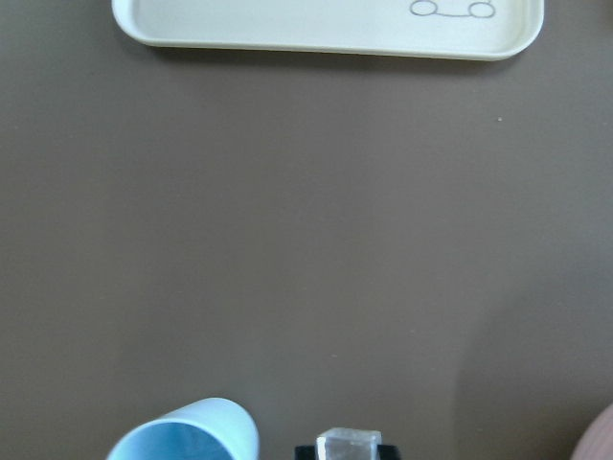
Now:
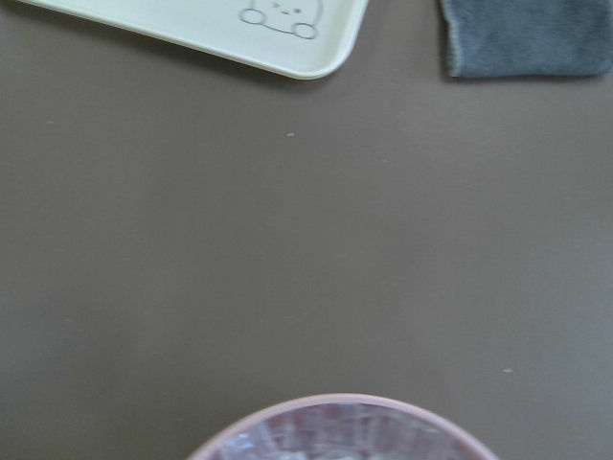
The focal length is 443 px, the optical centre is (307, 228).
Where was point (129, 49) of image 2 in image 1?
[304, 70]
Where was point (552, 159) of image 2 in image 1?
out of view
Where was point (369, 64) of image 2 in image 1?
[558, 29]
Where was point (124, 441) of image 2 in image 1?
out of view
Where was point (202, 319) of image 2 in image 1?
[460, 331]
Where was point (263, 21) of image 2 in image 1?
[436, 10]
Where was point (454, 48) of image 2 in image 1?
out of view
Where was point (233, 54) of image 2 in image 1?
[419, 50]
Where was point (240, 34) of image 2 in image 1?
[416, 29]
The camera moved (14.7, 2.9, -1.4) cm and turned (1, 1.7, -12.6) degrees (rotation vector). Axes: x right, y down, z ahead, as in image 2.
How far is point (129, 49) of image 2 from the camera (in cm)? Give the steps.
In image 1: (304, 70)
Lens distortion: small
Corrected for the turn = (304, 70) rotated by (-1, -1.7, 12.6) degrees = (324, 80)
Parallax in x = 324 − 129 = 195 px
Pixels from centre = 324 − 307 = 17 px
Depth = (focal length × move right − pixels from centre × move ahead) / parallax = (443 × 14.7 − 17 × (-1.4)) / 195 = (6512.1 − (-23.8)) / 195 = 6535.9 / 195 = 33.5 cm
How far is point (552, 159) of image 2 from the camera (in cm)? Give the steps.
In image 1: out of view, so can't triangulate
Depth by eye ≈ 32.1 cm
